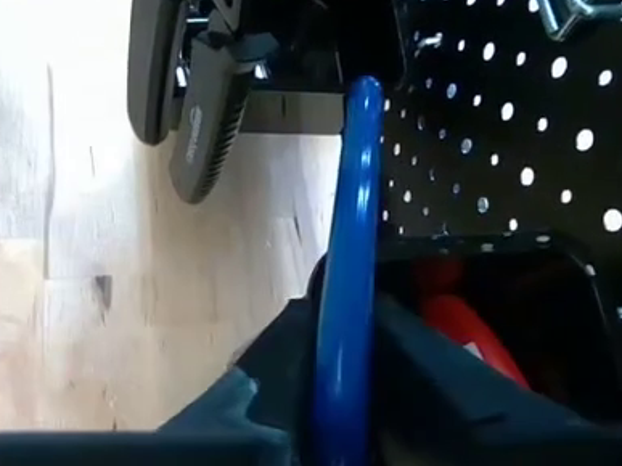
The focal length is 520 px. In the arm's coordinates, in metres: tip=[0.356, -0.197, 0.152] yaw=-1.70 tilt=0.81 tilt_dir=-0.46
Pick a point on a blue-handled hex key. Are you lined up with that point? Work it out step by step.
Blue-handled hex key: at (351, 230)
Spot straight below the gripper: (208, 392)
Gap right in the image ~ -0.006 m (measured parallel to the ground, though from here the point appears right of the landing spot)
Gap up in the image ~ 0.012 m
Image right, in the arm's axes = (cos(yaw), sin(yaw)) = (cos(-1.70), sin(-1.70)) = (-0.129, -0.992)
Image up, in the arm's axes = (-sin(yaw), cos(yaw)) = (0.992, -0.129)
Move = gap right * image right + gap up * image up = -0.006 * (-0.129, -0.992) + 0.012 * (0.992, -0.129) = (0.013, 0.004) m
Target = tip + move = (0.356, -0.197) + (0.013, 0.004) = (0.369, -0.193) m
Length of the move = sqrt(0.013**2 + 0.004**2) = 0.014 m
Lined up (within 0.02 m)? 0.014 < 0.02, so yes
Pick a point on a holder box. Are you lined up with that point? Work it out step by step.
Holder box: at (526, 327)
Spot straight below the gripper: (208, 392)
Gap right in the image ~ 0.066 m
Gap up in the image ~ 0.008 m
Image right, in the arm's axes = (cos(yaw), sin(yaw)) = (cos(-1.70), sin(-1.70)) = (-0.129, -0.992)
Image up, in the arm's axes = (-sin(yaw), cos(yaw)) = (0.992, -0.129)
Move = gap right * image right + gap up * image up = 0.066 * (-0.129, -0.992) + 0.008 * (0.992, -0.129) = (-0.001, -0.067) m
Target = tip + move = (0.356, -0.197) + (-0.001, -0.067) = (0.355, -0.264) m
Length of the move = sqrt((-0.001)**2 + (-0.067)**2) = 0.067 m
Lined up (within 0.02 m)? 0.067 >= 0.02, so no
